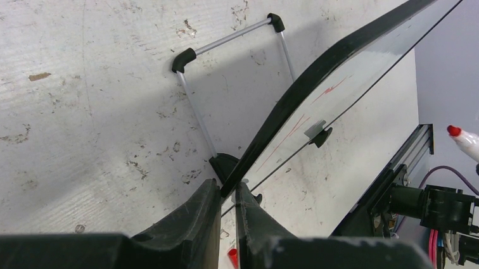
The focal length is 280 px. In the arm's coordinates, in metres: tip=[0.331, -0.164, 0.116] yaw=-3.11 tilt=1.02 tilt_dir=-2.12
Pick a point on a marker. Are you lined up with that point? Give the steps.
Marker: pixel (475, 147)
Spot straight below the gripper: (145, 165)
Error right in the picture ≈ 0.053 m
Error up in the picture ≈ 0.024 m
Picture right, in the arm's axes = (cos(yaw), sin(yaw)) = (cos(-3.11), sin(-3.11)) = (-1.000, -0.032)
Picture up, in the arm's axes = (-sin(yaw), cos(yaw)) = (0.032, -1.000)
Move = error right · picture right + error up · picture up = 0.053 · (-1.000, -0.032) + 0.024 · (0.032, -1.000) = (-0.052, -0.026) m
Target = tip + move = (0.331, -0.164) + (-0.052, -0.026) = (0.279, -0.190) m
Length of the move = √((-0.052)² + (-0.026)²) = 0.058 m
Lined up (within 0.02 m)? 0.058 ≥ 0.02, so no
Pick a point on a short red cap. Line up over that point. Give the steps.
Short red cap: pixel (455, 131)
Spot straight below the gripper: (145, 165)
Error right in the picture ≈ 0.045 m
Error up in the picture ≈ 0.032 m
Picture right, in the arm's axes = (cos(yaw), sin(yaw)) = (cos(-3.11), sin(-3.11)) = (-1.000, -0.032)
Picture up, in the arm's axes = (-sin(yaw), cos(yaw)) = (0.032, -1.000)
Move = error right · picture right + error up · picture up = 0.045 · (-1.000, -0.032) + 0.032 · (0.032, -1.000) = (-0.044, -0.033) m
Target = tip + move = (0.331, -0.164) + (-0.044, -0.033) = (0.287, -0.197) m
Length of the move = √((-0.044)² + (-0.033)²) = 0.055 m
Lined up already (within 0.02 m)? 0.055 ≥ 0.02, so no
